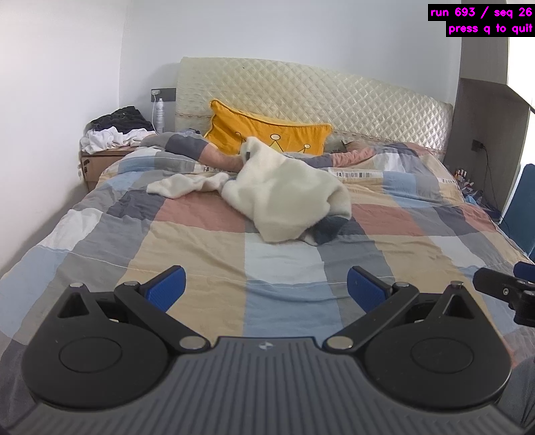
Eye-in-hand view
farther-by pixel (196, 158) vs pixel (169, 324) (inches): 36.3
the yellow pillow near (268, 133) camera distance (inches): 50.1
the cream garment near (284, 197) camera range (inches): 27.7
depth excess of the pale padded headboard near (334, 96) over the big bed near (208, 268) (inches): 31.8
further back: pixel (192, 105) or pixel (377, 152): pixel (192, 105)
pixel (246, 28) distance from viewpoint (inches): 49.4
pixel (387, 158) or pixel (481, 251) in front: pixel (481, 251)
